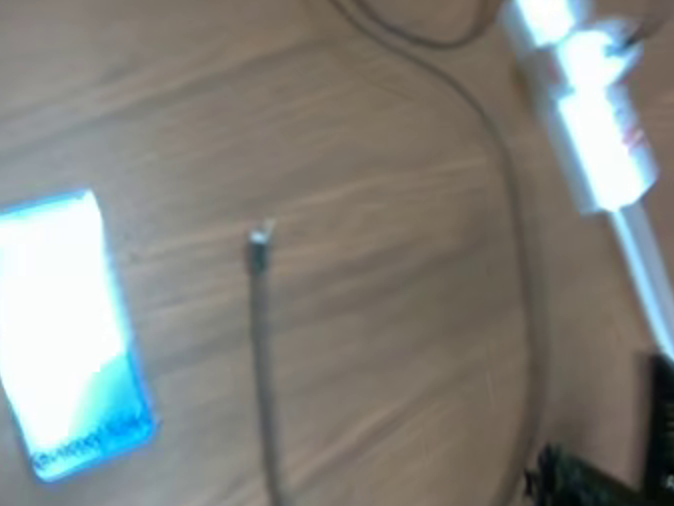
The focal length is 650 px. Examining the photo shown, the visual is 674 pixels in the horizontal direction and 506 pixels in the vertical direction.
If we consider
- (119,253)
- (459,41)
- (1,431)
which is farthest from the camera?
(459,41)

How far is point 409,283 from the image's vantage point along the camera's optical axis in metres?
0.512

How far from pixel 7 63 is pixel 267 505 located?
33.1 centimetres

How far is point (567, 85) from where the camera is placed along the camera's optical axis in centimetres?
57.7

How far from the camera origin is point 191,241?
1.402 feet

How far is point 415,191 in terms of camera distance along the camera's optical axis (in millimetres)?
529

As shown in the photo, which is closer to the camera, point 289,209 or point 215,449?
point 215,449

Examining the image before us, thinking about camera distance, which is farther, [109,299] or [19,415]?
[109,299]

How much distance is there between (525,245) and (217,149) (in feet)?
0.919

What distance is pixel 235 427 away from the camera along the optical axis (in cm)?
42.2

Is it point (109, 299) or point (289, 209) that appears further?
point (289, 209)

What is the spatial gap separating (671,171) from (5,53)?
616 millimetres

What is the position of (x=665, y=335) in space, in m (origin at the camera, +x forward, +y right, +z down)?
(0.646, 0.294, 0.075)

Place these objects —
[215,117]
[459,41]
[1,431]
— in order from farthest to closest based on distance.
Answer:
[459,41] → [215,117] → [1,431]

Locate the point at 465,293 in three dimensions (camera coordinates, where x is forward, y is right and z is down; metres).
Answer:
(0.538, 0.098, 0.032)

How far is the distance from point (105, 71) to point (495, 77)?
0.341 m

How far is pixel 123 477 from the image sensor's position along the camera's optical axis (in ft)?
1.246

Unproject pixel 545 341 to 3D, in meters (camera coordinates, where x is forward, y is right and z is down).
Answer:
(0.572, 0.168, 0.073)

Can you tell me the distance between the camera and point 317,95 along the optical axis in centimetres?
49.8

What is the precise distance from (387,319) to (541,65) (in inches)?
10.81

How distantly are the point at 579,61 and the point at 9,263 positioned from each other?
0.478 metres

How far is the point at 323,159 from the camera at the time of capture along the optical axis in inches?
19.31

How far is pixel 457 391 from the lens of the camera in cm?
51.7
